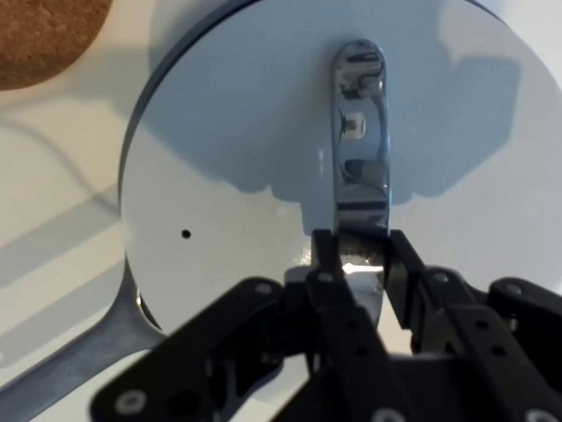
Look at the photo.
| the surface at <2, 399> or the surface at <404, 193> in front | the surface at <404, 193> |
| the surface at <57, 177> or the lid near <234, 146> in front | the lid near <234, 146> |
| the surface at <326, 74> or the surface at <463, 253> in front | the surface at <326, 74> |
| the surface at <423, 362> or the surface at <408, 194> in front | the surface at <423, 362> |
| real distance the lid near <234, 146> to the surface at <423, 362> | 11.6 centimeters |
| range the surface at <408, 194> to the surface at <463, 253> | 4.1 centimeters |
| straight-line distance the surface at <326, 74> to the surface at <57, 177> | 23.0 centimeters |
